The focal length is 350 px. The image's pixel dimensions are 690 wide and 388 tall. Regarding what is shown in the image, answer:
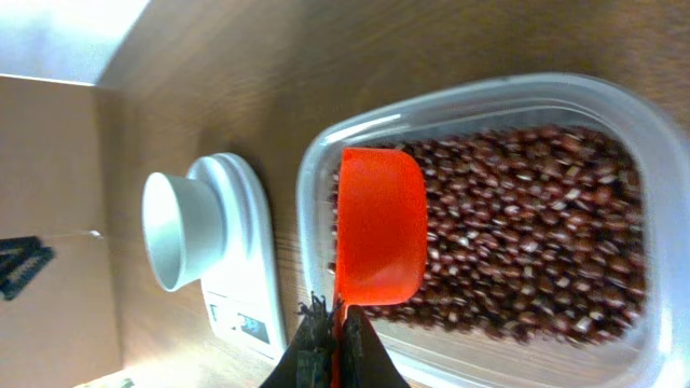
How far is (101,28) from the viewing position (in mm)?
672

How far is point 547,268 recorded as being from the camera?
0.481 feet

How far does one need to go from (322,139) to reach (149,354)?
0.804m

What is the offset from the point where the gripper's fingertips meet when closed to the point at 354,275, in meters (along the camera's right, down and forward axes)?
(0.004, -0.010, 0.009)

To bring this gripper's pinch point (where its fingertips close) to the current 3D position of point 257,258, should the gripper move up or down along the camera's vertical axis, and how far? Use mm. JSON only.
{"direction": "down", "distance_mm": 28}

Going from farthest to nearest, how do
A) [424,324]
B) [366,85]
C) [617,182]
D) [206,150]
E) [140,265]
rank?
[140,265]
[206,150]
[366,85]
[424,324]
[617,182]

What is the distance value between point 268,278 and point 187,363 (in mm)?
368

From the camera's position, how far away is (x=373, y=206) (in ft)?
0.349

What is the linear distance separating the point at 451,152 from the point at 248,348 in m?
0.330

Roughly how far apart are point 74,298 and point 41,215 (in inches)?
9.32

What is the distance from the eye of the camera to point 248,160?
383 millimetres

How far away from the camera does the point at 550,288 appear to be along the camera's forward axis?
0.475 ft

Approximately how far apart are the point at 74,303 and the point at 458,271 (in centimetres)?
112.0

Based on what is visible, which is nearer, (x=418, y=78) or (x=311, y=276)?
(x=311, y=276)

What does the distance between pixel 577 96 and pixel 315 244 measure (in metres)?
0.138

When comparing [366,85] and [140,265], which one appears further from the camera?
[140,265]

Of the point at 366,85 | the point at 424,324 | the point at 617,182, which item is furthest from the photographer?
the point at 366,85

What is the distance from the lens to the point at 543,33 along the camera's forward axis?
0.555 feet

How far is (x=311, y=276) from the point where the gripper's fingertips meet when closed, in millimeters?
103

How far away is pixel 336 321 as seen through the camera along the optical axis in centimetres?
8.3

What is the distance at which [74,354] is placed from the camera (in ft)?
3.061

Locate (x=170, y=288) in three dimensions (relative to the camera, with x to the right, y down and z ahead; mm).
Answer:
(-172, 95, 350)

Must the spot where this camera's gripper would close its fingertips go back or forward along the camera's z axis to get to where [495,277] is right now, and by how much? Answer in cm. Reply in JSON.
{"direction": "forward", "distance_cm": 6.5}

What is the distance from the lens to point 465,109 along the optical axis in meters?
0.132

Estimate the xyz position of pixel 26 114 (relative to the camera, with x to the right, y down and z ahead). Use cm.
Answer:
(-78.6, -19.6, 86.3)

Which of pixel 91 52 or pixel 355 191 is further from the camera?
pixel 91 52

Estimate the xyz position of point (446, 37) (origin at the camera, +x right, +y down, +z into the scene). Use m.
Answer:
(0.062, -0.092, 0.205)
